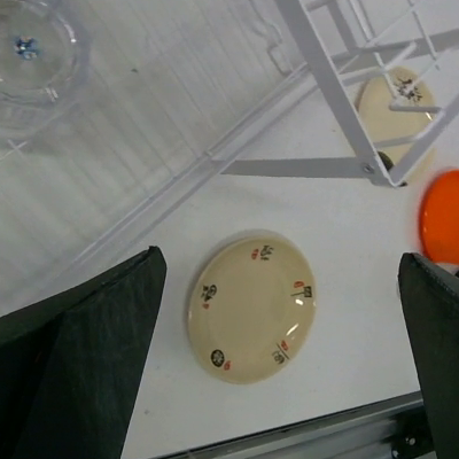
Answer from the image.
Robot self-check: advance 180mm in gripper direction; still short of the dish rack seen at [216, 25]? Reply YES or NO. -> YES
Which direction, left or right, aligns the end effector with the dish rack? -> Left
